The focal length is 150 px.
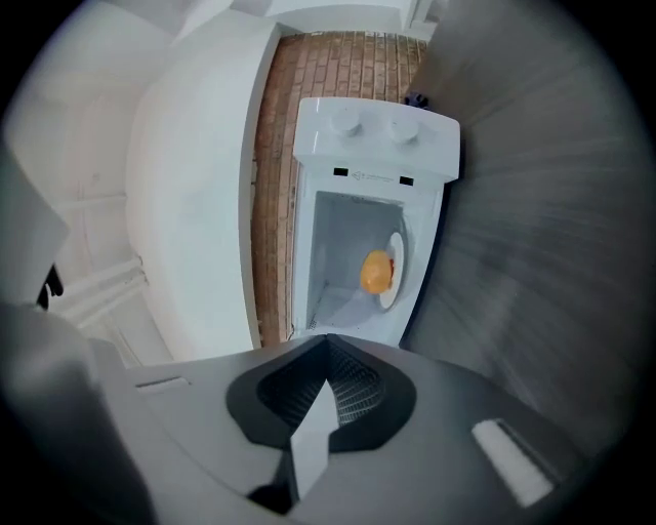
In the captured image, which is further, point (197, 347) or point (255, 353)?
point (197, 347)

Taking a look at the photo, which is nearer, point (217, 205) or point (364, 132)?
point (364, 132)

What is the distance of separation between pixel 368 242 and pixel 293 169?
0.503m

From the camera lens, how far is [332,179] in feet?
0.730

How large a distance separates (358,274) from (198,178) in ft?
3.024

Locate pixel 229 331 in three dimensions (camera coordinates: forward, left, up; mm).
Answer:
(905, 684, -492)

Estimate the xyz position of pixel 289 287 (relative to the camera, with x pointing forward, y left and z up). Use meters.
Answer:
(0.869, 0.223, -0.157)

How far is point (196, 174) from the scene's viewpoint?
604 millimetres

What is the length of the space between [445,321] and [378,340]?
0.160 metres

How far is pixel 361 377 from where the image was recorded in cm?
6.7

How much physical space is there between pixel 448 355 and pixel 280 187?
830 mm

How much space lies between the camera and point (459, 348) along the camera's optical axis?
0.145 meters

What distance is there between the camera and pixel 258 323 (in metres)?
1.016

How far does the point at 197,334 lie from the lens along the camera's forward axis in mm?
1016

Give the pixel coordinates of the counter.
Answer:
(543, 206)

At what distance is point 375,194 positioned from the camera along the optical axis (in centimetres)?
22.0

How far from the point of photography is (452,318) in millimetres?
174

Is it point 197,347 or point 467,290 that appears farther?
point 197,347
